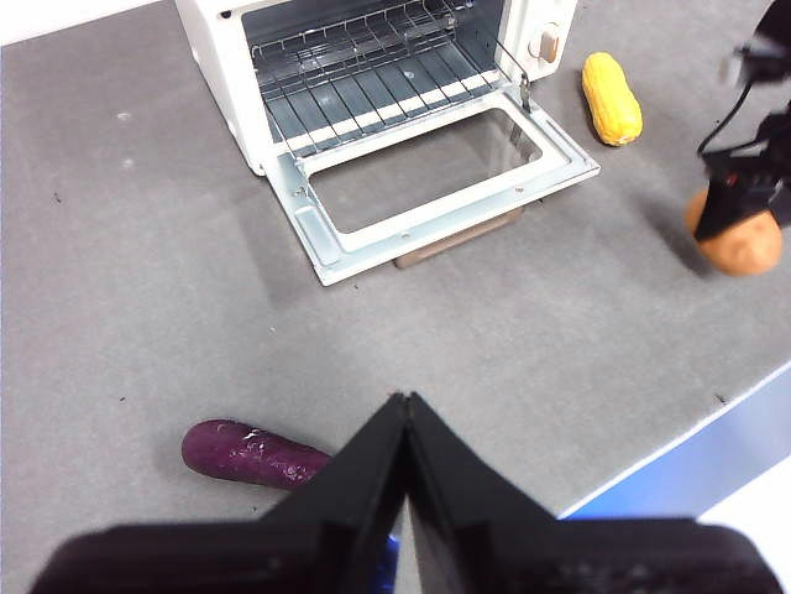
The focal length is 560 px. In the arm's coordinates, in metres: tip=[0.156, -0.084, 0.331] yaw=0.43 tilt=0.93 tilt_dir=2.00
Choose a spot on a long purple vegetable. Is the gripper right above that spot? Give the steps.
Long purple vegetable: at (246, 453)
Going straight down, the gripper lands at: (406, 593)
Error right in the image ~ -0.114 m
Error up in the image ~ 0.084 m
Image right, in the arm's axes = (cos(yaw), sin(yaw)) = (cos(0.43), sin(0.43)) = (0.909, 0.417)
Image up, in the arm's axes = (-sin(yaw), cos(yaw)) = (-0.417, 0.909)
Move = error right * image right + error up * image up = -0.114 * (0.909, 0.417) + 0.084 * (-0.417, 0.909) = (-0.139, 0.029) m
Target = tip + move = (0.156, -0.084) + (-0.139, 0.029) = (0.017, -0.055) m
Length of the move = sqrt((-0.139)**2 + 0.029**2) = 0.142 m
Lined up (within 0.02 m)? 0.142 >= 0.02, so no
